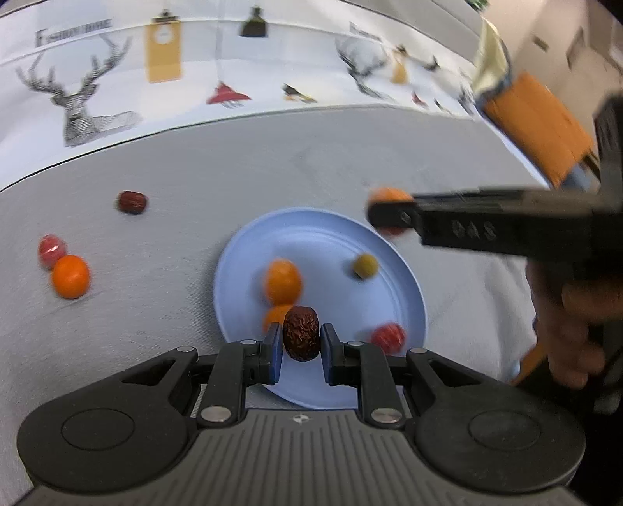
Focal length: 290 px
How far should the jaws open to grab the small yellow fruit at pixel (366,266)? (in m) 0.025 m.
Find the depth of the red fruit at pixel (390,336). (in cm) 23.6 cm.
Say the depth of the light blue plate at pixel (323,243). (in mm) 298 mm.
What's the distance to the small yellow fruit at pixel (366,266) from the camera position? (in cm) 28.1 cm.
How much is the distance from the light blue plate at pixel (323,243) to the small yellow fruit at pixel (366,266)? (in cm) 5.0 cm.
